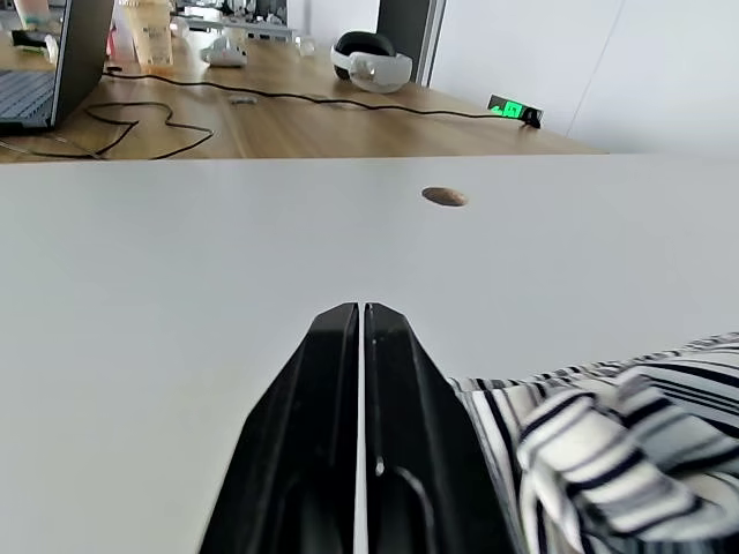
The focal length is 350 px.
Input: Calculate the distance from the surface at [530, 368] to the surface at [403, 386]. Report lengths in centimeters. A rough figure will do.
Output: Estimated: 15 cm.
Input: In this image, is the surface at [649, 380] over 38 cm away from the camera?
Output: nope
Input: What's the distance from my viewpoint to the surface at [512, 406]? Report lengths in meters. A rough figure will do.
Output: I'd say 0.15 m.
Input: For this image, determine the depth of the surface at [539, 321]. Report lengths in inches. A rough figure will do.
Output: 9 in, roughly.
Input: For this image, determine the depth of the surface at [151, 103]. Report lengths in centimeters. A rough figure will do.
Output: The depth is 51 cm.
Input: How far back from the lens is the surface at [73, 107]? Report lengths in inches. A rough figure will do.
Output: Looks like 17 in.
